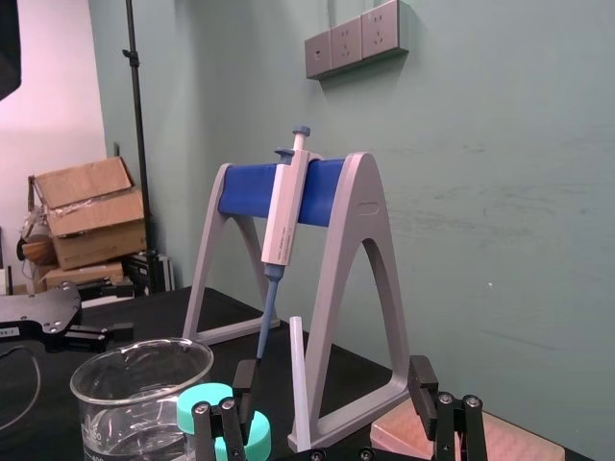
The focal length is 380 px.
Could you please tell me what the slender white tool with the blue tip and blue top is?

It is a laboratory pipette.

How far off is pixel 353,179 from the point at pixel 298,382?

Estimated: 0.195 meters.

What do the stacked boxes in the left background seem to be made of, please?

Brown cardboard

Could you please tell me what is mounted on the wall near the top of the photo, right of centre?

It is a row of electrical wall sockets.

